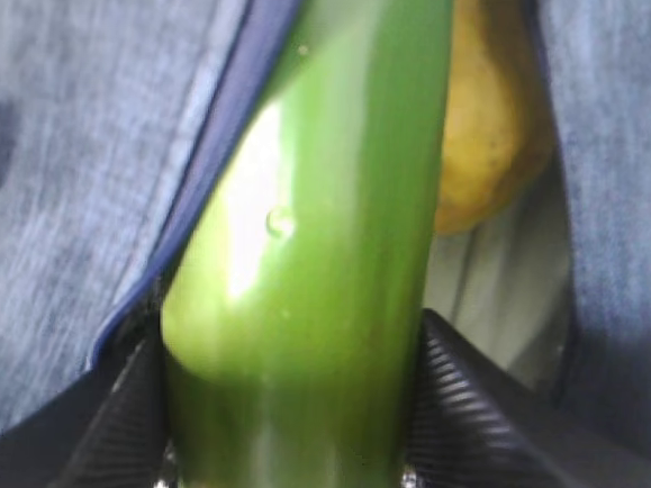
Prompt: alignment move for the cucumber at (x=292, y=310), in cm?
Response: Move 0.0 centimetres right and 2.7 centimetres up to align with the cucumber.

